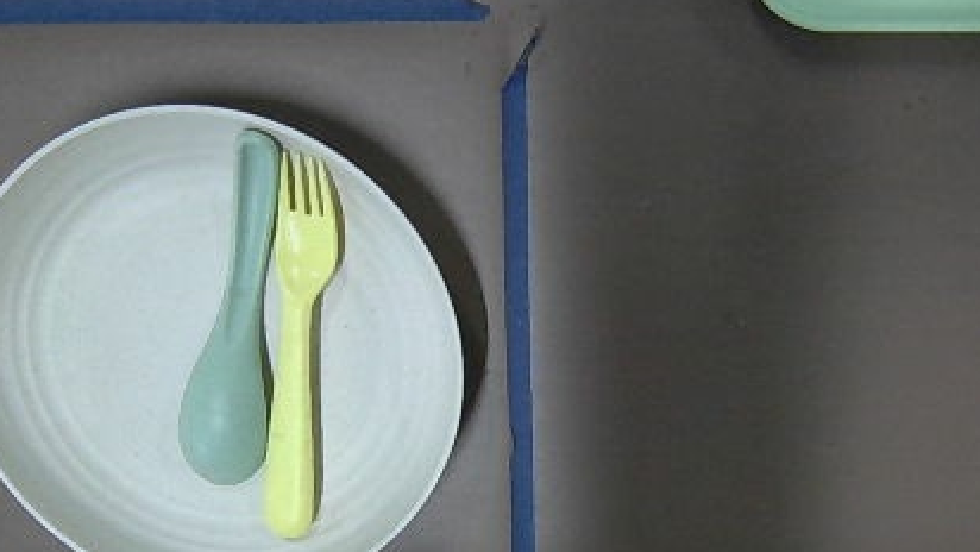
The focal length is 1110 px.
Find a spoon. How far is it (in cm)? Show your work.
Pixel: (222, 422)
Edge pixels: (219, 484), (241, 135)
Size in the image = √((241 − 219)² + (484 − 135)²) = 350 px
True size ≈ 14.8 cm
Depth = focal length × true size ÷ size in the image = 1110 × 14.8 ÷ 350 = 46.9 cm
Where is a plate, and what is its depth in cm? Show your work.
Pixel: (89, 284)
Edge pixels: (21, 167), (391, 537)
Size in the image = √((391 − 21)² + (537 − 167)²) = 523 px
True size ≈ 20.4 cm
Depth = focal length × true size ÷ size in the image = 1110 × 20.4 ÷ 523 = 43.3 cm
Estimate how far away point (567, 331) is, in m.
0.469
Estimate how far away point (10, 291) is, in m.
0.450
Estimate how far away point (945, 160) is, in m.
0.447
